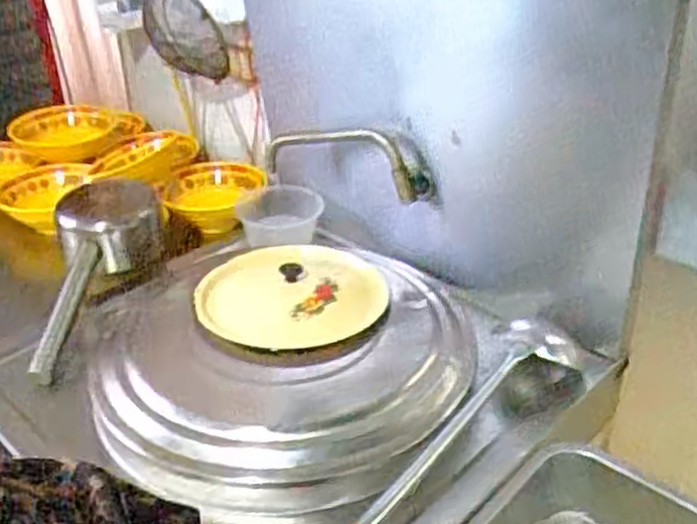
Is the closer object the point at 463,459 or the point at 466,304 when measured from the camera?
the point at 463,459

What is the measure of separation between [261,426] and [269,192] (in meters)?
0.550

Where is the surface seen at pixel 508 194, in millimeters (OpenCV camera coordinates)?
(239, -100, 1085)

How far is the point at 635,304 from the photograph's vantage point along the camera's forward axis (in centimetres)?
95.2

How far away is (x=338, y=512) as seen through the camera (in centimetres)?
76.4

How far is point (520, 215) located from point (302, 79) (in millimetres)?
503

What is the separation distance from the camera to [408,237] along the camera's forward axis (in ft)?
3.763

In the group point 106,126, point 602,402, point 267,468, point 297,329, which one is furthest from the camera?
point 106,126

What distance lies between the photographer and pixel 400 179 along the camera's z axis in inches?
42.51

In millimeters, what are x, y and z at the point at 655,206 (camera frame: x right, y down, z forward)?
(374, -68, 885)

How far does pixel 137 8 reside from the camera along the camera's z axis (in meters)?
1.343

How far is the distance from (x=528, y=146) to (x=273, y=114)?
67.1 cm

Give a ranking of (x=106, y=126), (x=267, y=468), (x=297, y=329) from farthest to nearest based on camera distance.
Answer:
(x=106, y=126), (x=297, y=329), (x=267, y=468)

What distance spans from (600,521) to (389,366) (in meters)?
0.293

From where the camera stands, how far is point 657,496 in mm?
794

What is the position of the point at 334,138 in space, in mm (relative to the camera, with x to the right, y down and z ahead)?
(-20, -183, 1076)

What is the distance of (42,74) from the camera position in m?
1.582

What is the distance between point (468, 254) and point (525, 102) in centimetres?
25.1

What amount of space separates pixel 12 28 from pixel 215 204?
64.2 centimetres

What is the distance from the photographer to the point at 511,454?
2.643 feet

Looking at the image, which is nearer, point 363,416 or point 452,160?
point 363,416

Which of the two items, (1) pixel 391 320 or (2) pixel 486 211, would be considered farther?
(2) pixel 486 211

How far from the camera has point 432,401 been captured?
829 mm
